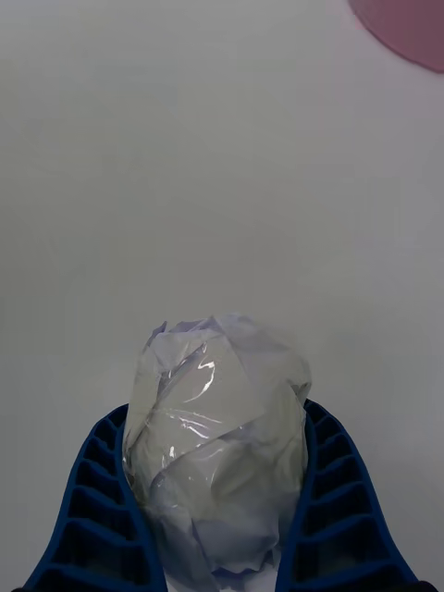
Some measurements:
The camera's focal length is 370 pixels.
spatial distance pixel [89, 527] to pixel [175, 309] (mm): 101
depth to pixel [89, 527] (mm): 86
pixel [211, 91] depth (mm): 200
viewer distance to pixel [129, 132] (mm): 193
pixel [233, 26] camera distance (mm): 210
